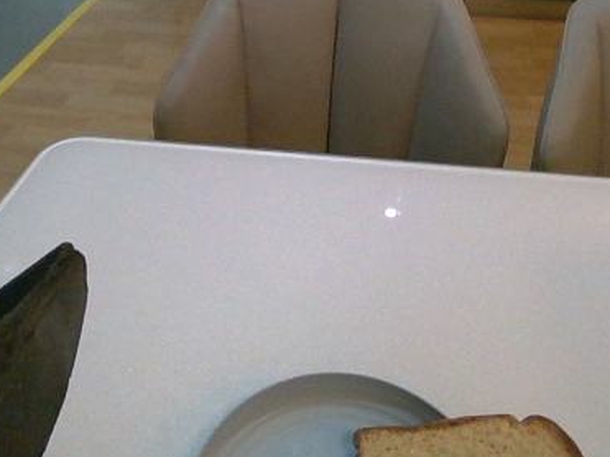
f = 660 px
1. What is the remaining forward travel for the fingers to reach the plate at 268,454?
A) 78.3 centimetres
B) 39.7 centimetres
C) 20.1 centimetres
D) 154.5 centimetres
C
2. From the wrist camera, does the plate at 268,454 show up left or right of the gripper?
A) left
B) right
A
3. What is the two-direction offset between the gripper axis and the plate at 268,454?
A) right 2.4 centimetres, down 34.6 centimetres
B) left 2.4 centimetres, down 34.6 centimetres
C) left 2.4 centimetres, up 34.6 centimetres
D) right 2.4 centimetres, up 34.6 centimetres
B
